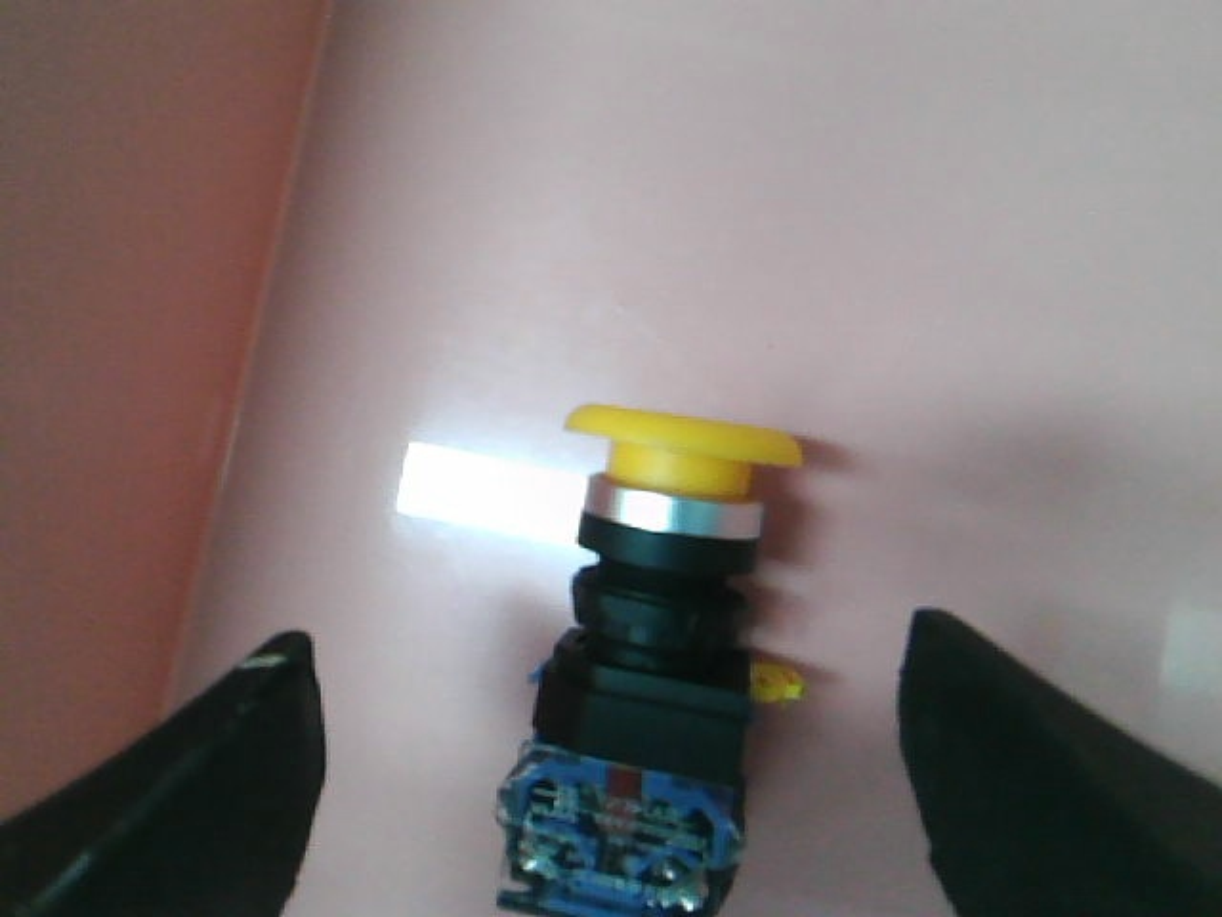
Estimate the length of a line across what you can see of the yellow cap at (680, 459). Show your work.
Real size ~ 1.3 cm
Edges: (675, 494), (687, 417)
Size in pixels = sqrt((687 - 675)**2 + (494 - 417)**2) = 78 px
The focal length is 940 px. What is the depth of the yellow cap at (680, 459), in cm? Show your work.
Distance from the camera = focal length * real size / size in pixels = 940 * 1.3 / 78 = 15.7 cm
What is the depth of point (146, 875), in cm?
7.4
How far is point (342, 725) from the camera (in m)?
0.182
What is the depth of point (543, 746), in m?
0.150
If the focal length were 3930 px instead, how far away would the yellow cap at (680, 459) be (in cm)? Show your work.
Distance from the camera = focal length * real size / size in pixels = 3930 * 1.3 / 78 = 65.5 cm
